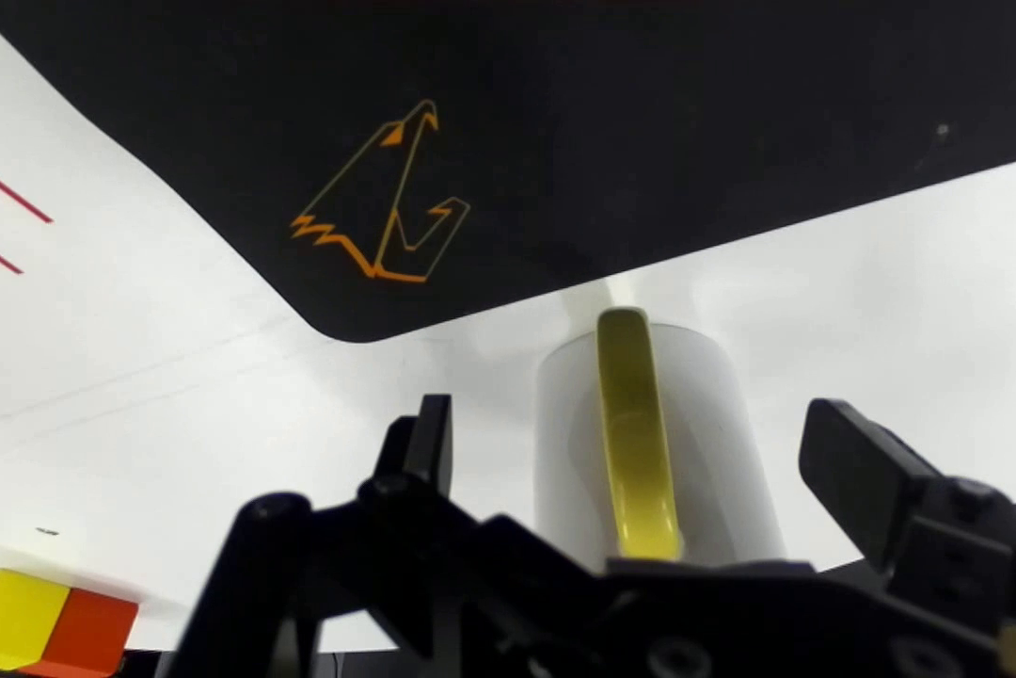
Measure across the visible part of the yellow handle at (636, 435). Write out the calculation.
True size ≈ 1.6 cm
Endpoints: (603, 440), (665, 431)
Apparent size = √((665 - 603)² + (440 - 431)²) = 63 px
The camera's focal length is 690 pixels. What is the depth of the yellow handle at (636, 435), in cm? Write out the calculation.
Distance from the camera = focal length × true size / apparent size = 690 × 1.6 / 63 = 17.5 cm
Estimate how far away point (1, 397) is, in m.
0.28
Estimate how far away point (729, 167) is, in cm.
18.7
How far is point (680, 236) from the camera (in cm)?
20.6
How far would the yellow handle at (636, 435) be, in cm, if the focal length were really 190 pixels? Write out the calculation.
Distance from the camera = focal length × true size / apparent size = 190 × 1.6 / 63 = 4.8 cm
